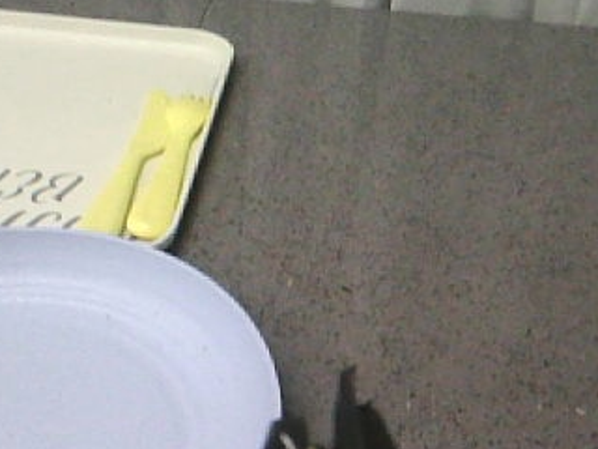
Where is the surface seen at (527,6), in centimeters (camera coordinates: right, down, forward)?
(18.0, -17.1, 72.4)

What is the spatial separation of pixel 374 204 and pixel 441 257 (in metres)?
0.055

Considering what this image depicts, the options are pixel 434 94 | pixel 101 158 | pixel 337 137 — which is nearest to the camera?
pixel 101 158

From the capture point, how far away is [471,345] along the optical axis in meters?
0.420

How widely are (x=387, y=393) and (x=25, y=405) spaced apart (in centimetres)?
15.0

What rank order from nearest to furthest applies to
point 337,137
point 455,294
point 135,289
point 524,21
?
point 135,289
point 455,294
point 337,137
point 524,21

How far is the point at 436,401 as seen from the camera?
15.42 inches

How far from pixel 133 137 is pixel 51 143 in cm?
4.8

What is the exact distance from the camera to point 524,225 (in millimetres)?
499

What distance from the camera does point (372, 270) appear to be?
0.461 m

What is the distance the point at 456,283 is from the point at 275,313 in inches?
3.68

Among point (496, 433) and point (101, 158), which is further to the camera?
point (101, 158)

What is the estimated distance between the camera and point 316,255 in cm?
46.9

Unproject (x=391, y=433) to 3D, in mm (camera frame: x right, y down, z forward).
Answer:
(38, 85, 376)

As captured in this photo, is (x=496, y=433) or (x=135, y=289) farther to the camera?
(x=135, y=289)

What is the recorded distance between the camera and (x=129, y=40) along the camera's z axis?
0.650 meters

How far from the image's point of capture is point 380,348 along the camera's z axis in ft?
1.363

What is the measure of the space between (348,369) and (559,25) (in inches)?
17.21

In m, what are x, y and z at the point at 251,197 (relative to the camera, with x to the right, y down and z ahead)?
(-0.026, -0.015, 0.507)

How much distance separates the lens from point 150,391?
1.254 feet

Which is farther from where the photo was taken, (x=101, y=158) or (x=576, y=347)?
(x=101, y=158)

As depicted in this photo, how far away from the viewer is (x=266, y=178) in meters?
0.523

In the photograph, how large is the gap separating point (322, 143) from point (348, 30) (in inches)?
6.57
